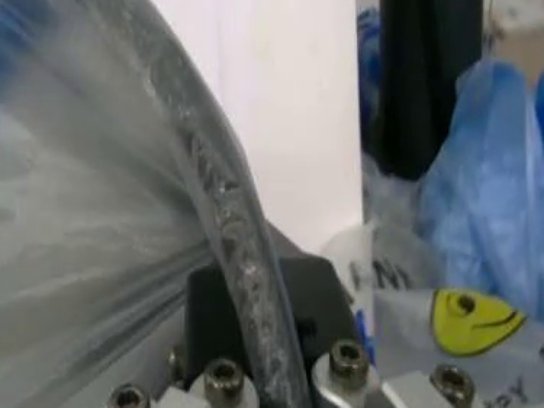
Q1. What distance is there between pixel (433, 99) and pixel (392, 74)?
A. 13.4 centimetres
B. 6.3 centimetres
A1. B.

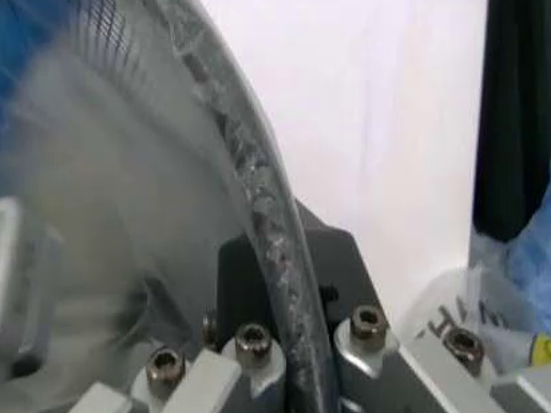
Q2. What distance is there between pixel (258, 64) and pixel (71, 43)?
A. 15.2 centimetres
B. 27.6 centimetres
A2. B.

